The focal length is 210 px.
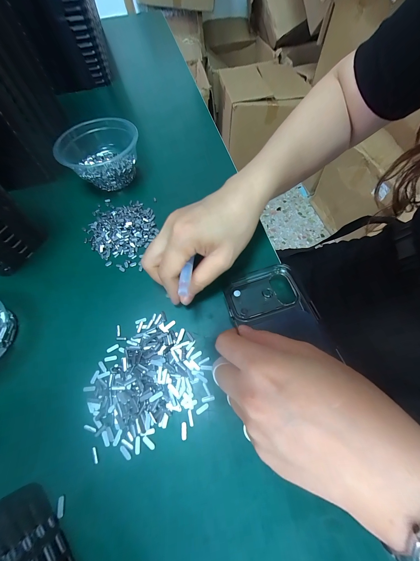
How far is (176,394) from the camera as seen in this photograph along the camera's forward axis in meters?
0.18

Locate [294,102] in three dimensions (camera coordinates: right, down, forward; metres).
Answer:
(0.476, -1.007, 1.162)

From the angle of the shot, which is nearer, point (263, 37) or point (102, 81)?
point (102, 81)

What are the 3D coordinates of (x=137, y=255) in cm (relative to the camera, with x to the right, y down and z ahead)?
(-9.0, -3.1, 25.4)

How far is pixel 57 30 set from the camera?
0.39m

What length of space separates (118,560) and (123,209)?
0.34 metres

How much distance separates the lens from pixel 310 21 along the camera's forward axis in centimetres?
131.2

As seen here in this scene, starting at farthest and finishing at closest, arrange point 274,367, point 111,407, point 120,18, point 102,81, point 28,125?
1. point 120,18
2. point 102,81
3. point 28,125
4. point 111,407
5. point 274,367

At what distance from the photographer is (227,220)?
0.586 feet

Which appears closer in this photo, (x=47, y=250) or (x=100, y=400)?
(x=100, y=400)

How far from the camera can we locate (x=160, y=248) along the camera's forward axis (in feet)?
0.62

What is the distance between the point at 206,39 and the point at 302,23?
706 millimetres

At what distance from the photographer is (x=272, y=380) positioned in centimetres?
11.8

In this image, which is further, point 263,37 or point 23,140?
point 263,37

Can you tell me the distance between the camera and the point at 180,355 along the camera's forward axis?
0.20m

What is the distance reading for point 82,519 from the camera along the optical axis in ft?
0.52

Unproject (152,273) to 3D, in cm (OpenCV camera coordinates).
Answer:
(-5.6, -0.7, 20.0)

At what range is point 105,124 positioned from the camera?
30.4 centimetres

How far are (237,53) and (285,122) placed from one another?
2.19 meters

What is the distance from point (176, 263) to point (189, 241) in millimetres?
22

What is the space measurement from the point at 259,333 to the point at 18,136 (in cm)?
39.0

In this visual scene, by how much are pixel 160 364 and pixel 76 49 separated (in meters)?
0.65

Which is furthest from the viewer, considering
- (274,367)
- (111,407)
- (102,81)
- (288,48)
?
(288,48)
